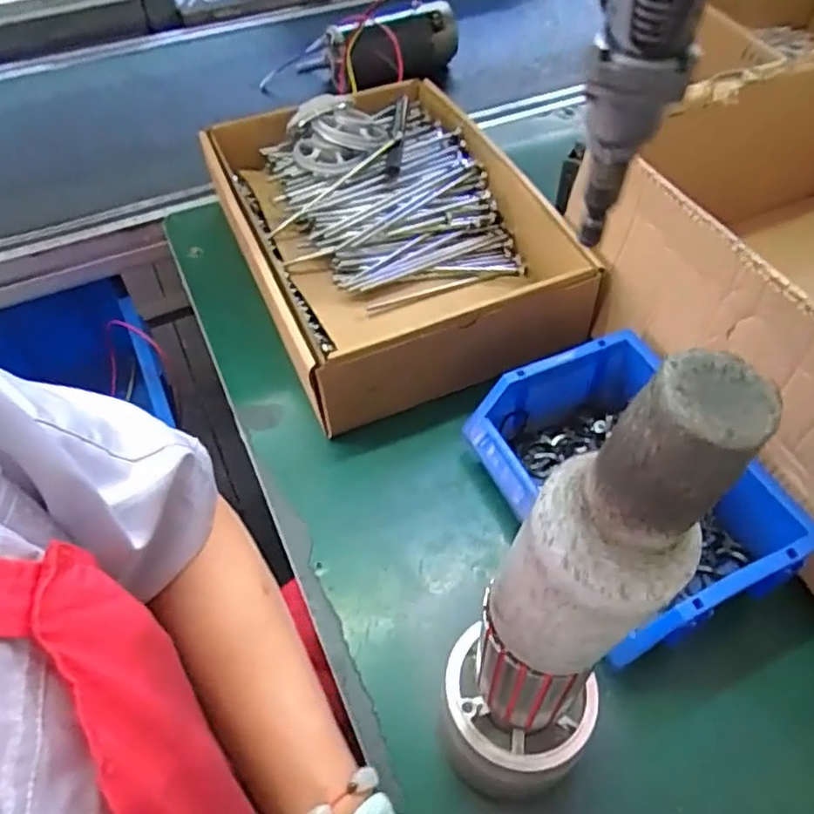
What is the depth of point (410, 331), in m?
0.60
